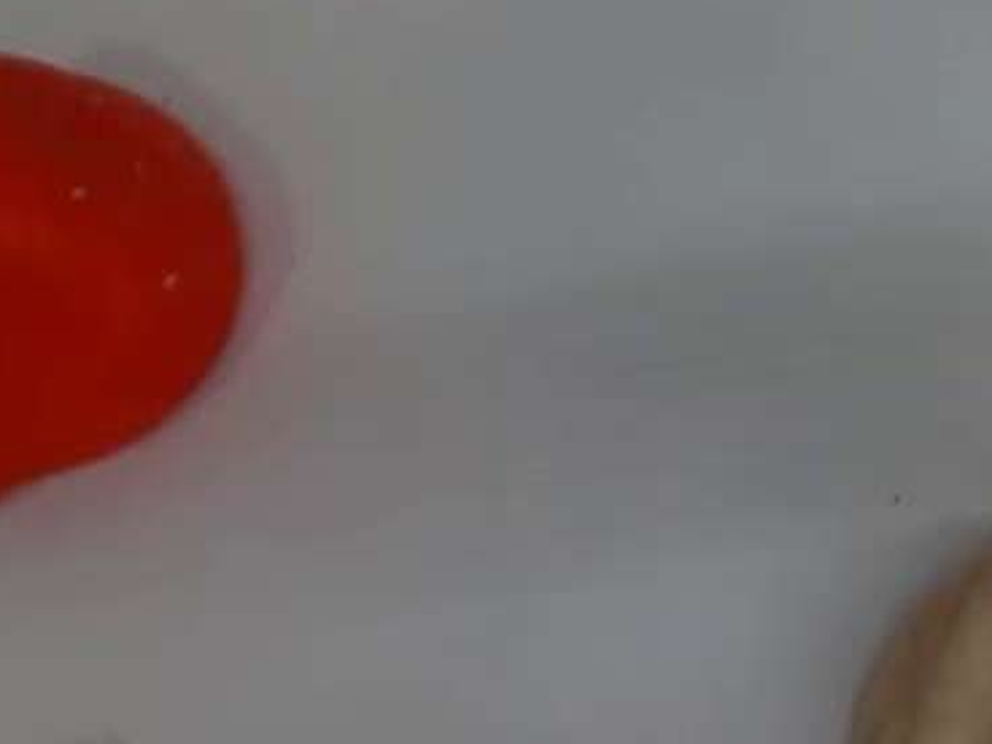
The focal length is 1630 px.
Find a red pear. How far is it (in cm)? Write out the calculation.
Pixel: (14, 268)
Opposite edges: (29, 60), (29, 483)
Apparent span = 483 - 60 = 423 px
True span ~ 7.9 cm
Distance from the camera = focal length * true span / apparent span = 1630 * 7.9 / 423 = 30.4 cm
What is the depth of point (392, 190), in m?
0.32
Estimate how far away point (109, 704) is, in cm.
30.9
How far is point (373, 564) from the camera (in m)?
0.30
